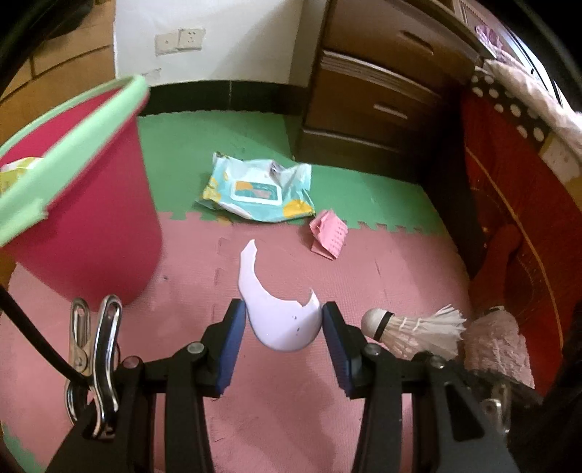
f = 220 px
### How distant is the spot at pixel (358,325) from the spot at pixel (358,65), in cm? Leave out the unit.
48

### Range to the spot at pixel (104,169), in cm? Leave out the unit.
13

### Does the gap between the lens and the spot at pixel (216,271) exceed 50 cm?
no

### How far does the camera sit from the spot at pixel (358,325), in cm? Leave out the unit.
31

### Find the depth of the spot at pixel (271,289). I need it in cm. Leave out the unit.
32

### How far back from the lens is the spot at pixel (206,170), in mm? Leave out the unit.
464

